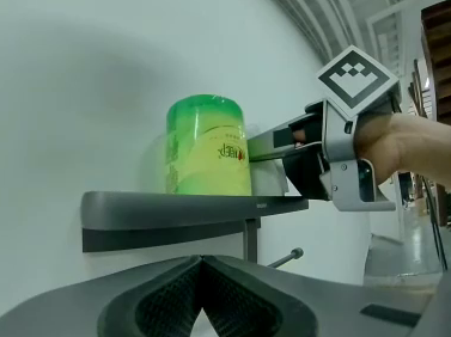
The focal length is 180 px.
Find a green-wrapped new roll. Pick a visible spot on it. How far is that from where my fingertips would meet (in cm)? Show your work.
Where the fingertips would meet: pixel (213, 250), depth ≈ 11.0 cm
Green-wrapped new roll: pixel (206, 148), depth ≈ 15.5 cm
Ahead = object depth - fingertip depth = 15.5 - 11.0 = 4.5 cm
Right of the fingertips ≈ -0.3 cm
Down from the fingertips ≈ -7.0 cm
Distance = √(ahead² + right² + down²) = √(4.5² + (-0.3)² + (-7.0)²) = 8.3 cm
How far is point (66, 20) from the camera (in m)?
0.164
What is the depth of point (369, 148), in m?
0.136
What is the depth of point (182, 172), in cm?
15.5
